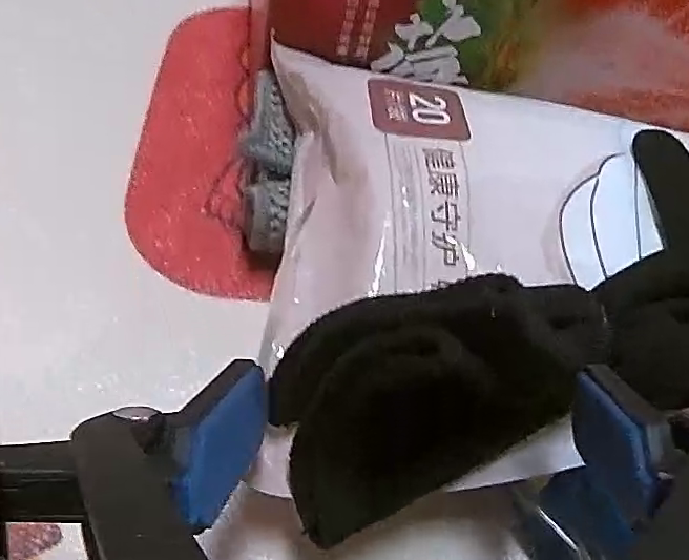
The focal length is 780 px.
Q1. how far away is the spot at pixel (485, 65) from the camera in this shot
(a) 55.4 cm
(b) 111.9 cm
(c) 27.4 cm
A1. c

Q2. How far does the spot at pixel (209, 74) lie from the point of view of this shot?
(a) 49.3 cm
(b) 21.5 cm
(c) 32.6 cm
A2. c

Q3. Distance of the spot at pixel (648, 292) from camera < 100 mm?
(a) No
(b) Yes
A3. a

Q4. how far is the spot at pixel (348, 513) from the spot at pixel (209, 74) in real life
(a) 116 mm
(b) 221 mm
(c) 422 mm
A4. b

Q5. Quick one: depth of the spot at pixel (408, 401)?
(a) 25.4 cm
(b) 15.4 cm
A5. b

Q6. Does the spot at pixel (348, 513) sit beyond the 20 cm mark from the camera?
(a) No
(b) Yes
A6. a

